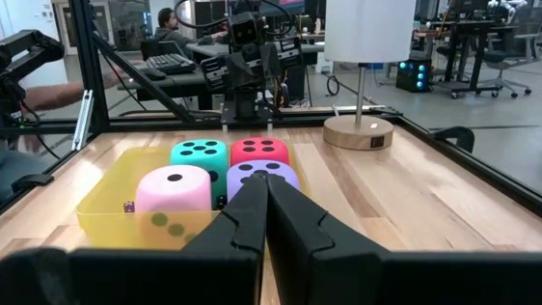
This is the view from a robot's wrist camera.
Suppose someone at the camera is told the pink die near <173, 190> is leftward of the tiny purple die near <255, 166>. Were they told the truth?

Yes

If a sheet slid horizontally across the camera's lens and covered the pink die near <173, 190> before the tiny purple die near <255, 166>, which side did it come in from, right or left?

Left

